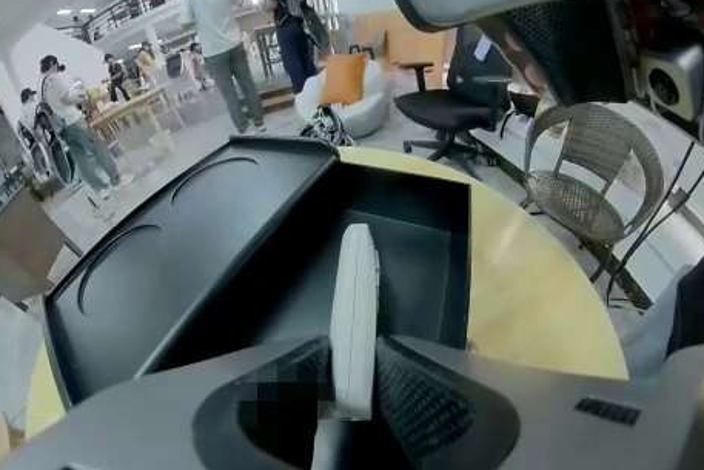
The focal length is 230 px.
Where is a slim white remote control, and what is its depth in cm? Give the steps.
Location: (353, 302)
Opposite edges: (329, 320), (377, 323)
Apparent span = √((377 - 329)² + (323 - 320)²) = 48 px
Real span ≈ 2.1 cm
Distance = focal length · real span / apparent span = 230 · 2.1 / 48 = 10.1 cm
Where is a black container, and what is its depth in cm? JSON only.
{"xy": [402, 238], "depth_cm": 21.1}
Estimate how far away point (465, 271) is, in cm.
13.0
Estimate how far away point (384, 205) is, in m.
0.220
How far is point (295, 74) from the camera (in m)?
2.593
